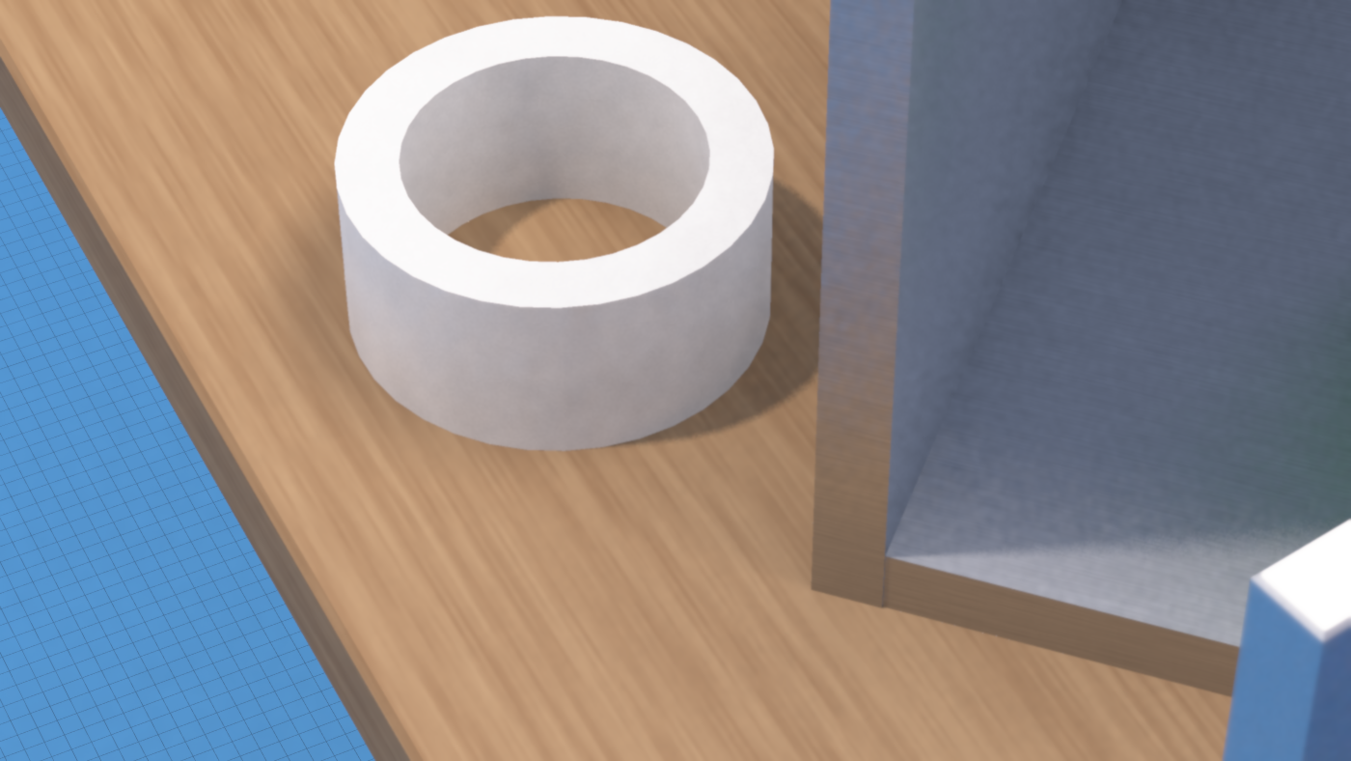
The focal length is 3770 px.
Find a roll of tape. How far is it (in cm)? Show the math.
Pixel: (564, 320)
Opposite edges: (340, 229), (771, 238)
Apparent size = sqrt((771 - 340)^2 + (238 - 229)^2) = 431 px
True size: about 10.4 cm
Distance from the camera = focal length * true size / apparent size = 3770 * 10.4 / 431 = 91.0 cm
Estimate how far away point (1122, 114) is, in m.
0.976
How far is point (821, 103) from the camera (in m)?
1.006
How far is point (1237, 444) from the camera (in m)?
0.892
